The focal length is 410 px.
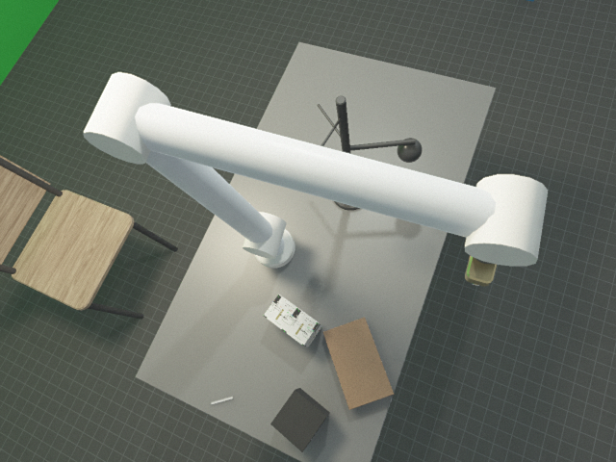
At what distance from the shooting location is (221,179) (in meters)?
0.778

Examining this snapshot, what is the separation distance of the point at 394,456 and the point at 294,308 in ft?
3.726

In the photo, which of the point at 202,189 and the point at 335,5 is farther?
the point at 335,5

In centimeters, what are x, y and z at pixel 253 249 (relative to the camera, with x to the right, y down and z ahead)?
(-13.3, 4.6, 100.4)

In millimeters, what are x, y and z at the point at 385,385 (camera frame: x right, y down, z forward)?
(184, 367, 972)

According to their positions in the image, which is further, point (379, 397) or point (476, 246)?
point (379, 397)

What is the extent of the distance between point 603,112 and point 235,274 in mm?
2079

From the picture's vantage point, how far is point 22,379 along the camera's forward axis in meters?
2.088

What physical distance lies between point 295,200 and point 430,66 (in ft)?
5.171

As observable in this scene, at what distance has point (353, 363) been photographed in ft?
3.273

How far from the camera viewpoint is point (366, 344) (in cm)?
100.7

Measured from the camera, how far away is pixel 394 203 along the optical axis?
0.528 metres

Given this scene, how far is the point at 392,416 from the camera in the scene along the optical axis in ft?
5.886

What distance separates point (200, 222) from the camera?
2217 millimetres

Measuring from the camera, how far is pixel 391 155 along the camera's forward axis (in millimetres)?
1192

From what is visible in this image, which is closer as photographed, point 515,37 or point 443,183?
point 443,183

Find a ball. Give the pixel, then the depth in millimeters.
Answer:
(409, 151), 920 millimeters

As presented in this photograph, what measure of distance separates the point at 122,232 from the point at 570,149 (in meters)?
2.163

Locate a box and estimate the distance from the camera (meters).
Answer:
(299, 419), 0.936 meters
